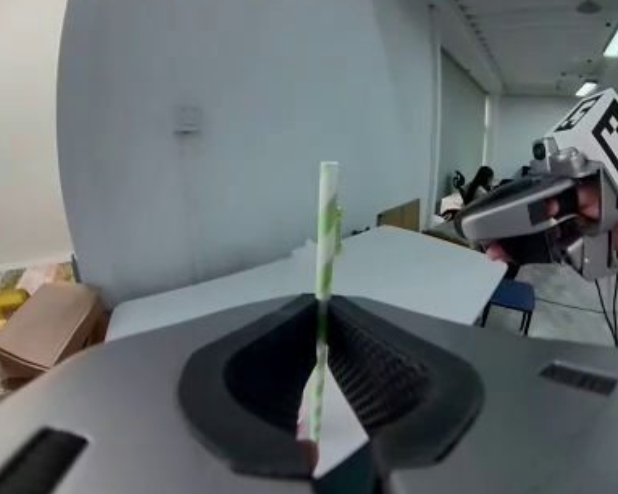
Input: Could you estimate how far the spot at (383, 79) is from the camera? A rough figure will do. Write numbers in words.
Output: One hundred fourteen centimetres.
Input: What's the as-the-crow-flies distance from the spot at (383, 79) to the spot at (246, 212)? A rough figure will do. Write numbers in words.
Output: One hundred nine centimetres.
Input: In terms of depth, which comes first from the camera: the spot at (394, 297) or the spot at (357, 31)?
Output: The spot at (394, 297).
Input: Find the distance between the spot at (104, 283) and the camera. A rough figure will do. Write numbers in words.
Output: Sixty-one centimetres.
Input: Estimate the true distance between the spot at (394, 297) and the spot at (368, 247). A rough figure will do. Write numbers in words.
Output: Thirty-three centimetres.
